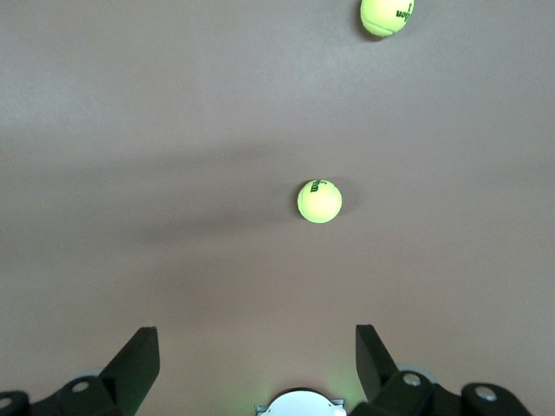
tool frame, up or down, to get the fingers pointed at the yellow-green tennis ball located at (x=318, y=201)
Up
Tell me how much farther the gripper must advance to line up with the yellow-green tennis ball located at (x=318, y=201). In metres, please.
0.35 metres
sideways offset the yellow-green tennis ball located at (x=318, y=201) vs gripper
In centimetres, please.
Right by 7 centimetres
